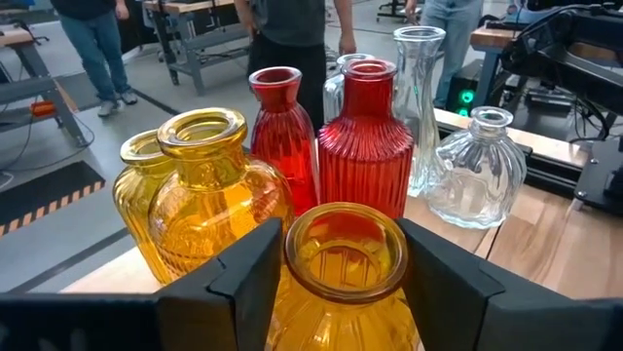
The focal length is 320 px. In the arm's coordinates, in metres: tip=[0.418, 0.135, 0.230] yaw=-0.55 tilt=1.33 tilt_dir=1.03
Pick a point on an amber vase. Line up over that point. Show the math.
Amber vase: pixel (224, 191)
Going straight down, the gripper lands at: (342, 233)
Error right in the image ~ -0.048 m
Error up in the image ~ 0.028 m
Image right, in the arm's axes = (cos(yaw), sin(yaw)) = (cos(-0.55), sin(-0.55)) = (0.853, -0.523)
Image up, in the arm's axes = (-sin(yaw), cos(yaw)) = (0.523, 0.853)
Move = error right * image right + error up * image up = -0.048 * (0.853, -0.523) + 0.028 * (0.523, 0.853) = (-0.026, 0.049) m
New position = tip + move = (0.418, 0.135) + (-0.026, 0.049) = (0.392, 0.184) m
Distance to move = sqrt((-0.026)**2 + 0.049**2) = 0.055 m
Lined up to begin with (within 0.02 m)? 0.055 >= 0.02, so no
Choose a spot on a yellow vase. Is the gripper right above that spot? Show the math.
Yellow vase: pixel (148, 170)
Going straight down, the gripper lands at: (342, 233)
Error right in the image ~ -0.098 m
Error up in the image ~ 0.061 m
Image right, in the arm's axes = (cos(yaw), sin(yaw)) = (cos(-0.55), sin(-0.55)) = (0.853, -0.523)
Image up, in the arm's axes = (-sin(yaw), cos(yaw)) = (0.523, 0.853)
Move = error right * image right + error up * image up = -0.098 * (0.853, -0.523) + 0.061 * (0.523, 0.853) = (-0.052, 0.103) m
New position = tip + move = (0.418, 0.135) + (-0.052, 0.103) = (0.366, 0.238) m
Distance to move = sqrt((-0.052)**2 + 0.103**2) = 0.115 m
Lined up (within 0.02 m)? 0.115 >= 0.02, so no
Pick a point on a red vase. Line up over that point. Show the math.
Red vase: pixel (364, 139)
Going straight down, the gripper lands at: (342, 233)
Error right in the image ~ 0.018 m
Error up in the image ~ 0.077 m
Image right, in the arm's axes = (cos(yaw), sin(yaw)) = (cos(-0.55), sin(-0.55)) = (0.853, -0.523)
Image up, in the arm's axes = (-sin(yaw), cos(yaw)) = (0.523, 0.853)
Move = error right * image right + error up * image up = 0.018 * (0.853, -0.523) + 0.077 * (0.523, 0.853) = (0.056, 0.056) m
New position = tip + move = (0.418, 0.135) + (0.056, 0.056) = (0.474, 0.191) m
Distance to move = sqrt(0.056**2 + 0.056**2) = 0.079 m
Lined up to begin with (within 0.02 m)? 0.079 >= 0.02, so no
